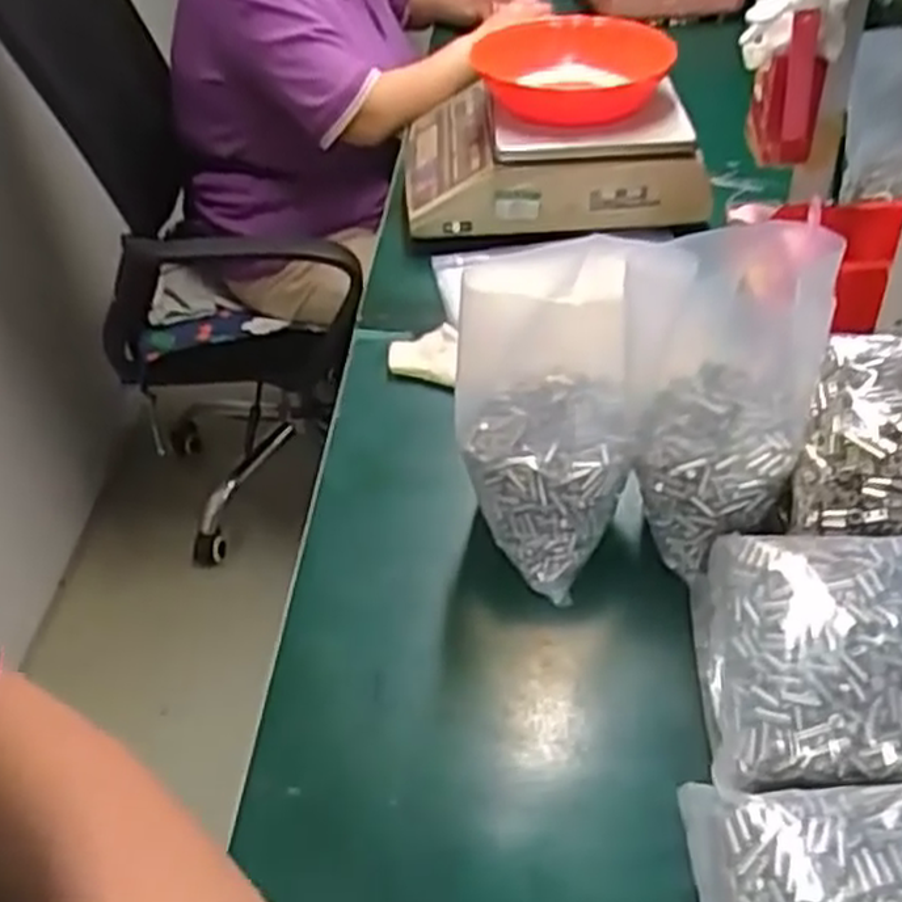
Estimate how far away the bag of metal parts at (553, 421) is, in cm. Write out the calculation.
Endpoints: (548, 243), (558, 605)
Real span ≈ 25.4 cm
Span in the image = √((558 − 548)² + (605 − 243)²) = 362 px
Focal length ≈ 920 px
Depth = focal length × real span ÷ span in the image = 920 × 25.4 ÷ 362 = 64.6 cm
